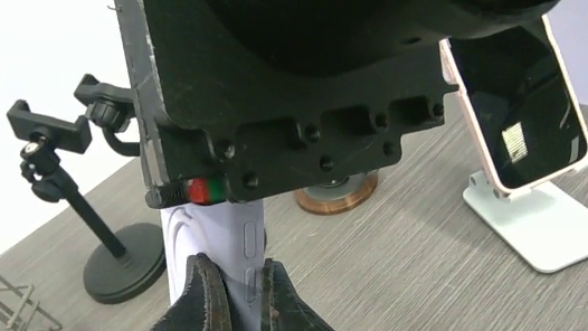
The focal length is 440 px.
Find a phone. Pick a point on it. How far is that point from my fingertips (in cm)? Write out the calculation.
Where the fingertips would meet: pixel (247, 271), depth ~ 14.9 cm
Phone: pixel (518, 97), depth ~ 31.0 cm
Forward = object depth - fingertip depth = 31.0 - 14.9 = 16.1 cm
Right of the fingertips ~ 19.0 cm
Down from the fingertips ~ -10.3 cm
Straight-line distance = sqrt(forward**2 + right**2 + down**2) = sqrt(16.1**2 + 19.0**2 + (-10.3)**2) = 26.9 cm
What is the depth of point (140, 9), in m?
0.070
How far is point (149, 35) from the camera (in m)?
0.070
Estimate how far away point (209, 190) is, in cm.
8.6
